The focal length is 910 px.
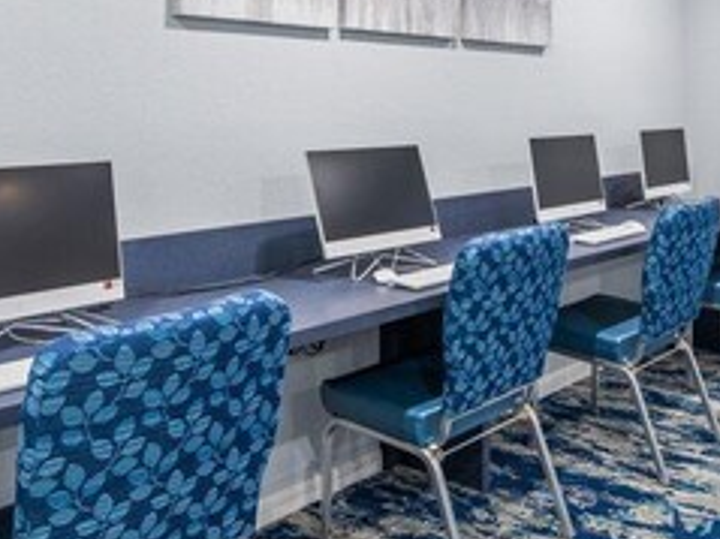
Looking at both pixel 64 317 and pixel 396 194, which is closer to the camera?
pixel 64 317

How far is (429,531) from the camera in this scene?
2.97 metres

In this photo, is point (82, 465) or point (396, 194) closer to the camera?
point (82, 465)

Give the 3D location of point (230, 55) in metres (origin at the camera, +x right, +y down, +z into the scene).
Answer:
(-0.40, -0.67, 2.82)

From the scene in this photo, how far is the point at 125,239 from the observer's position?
261 centimetres

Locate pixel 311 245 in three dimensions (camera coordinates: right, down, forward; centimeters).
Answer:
(-15, -10, 313)

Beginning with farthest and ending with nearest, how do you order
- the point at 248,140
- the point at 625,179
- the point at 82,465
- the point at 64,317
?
the point at 625,179 → the point at 248,140 → the point at 64,317 → the point at 82,465

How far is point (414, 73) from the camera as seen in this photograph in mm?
3440

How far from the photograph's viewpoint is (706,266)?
3323 mm

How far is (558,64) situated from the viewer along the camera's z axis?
4.13 m

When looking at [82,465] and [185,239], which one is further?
[185,239]

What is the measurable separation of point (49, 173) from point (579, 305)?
208cm

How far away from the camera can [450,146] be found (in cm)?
364

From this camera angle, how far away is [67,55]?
2.45 meters

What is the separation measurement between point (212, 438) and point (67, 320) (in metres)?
0.85

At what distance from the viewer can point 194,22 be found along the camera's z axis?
2.71 m

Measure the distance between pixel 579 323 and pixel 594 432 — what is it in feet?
2.09

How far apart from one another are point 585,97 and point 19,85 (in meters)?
2.80

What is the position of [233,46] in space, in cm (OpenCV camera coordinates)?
(-39, -70, 282)

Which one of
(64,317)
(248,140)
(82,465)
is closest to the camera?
(82,465)

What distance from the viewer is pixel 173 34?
2671mm

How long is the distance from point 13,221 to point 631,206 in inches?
127

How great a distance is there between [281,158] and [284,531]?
1.17 meters
